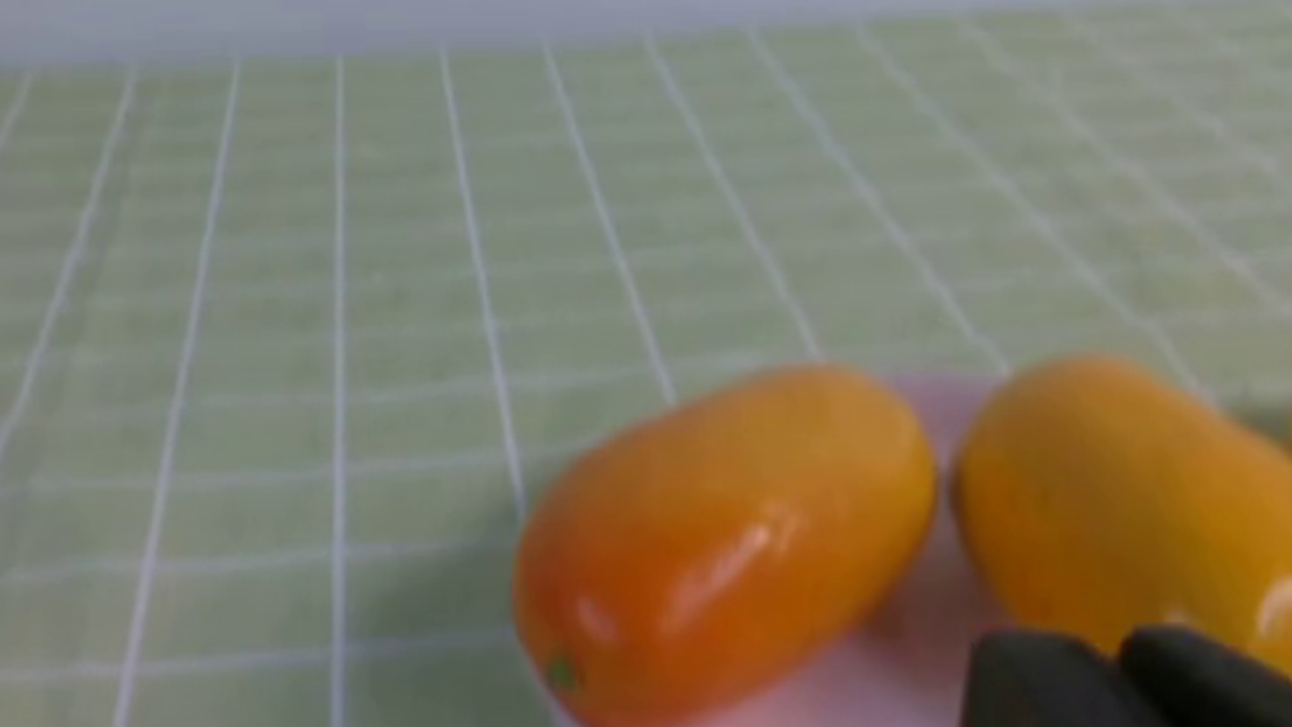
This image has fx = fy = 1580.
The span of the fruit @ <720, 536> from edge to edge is 0.06 meters.
